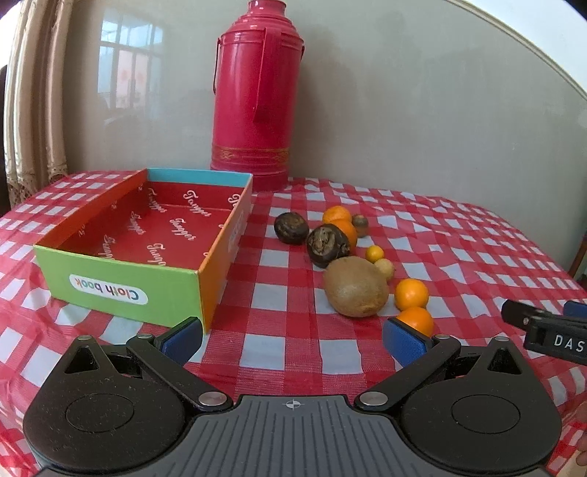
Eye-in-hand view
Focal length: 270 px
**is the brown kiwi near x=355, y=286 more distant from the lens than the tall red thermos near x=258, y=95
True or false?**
false

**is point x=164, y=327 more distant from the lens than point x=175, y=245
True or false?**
false

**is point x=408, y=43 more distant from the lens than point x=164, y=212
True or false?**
true

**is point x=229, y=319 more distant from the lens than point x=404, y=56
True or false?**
false

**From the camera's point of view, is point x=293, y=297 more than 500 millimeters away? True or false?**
false

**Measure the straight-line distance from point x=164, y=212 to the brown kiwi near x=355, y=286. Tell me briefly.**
Looks like 281 millimeters.

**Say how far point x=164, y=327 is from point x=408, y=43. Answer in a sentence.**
I'd say 666 millimeters.

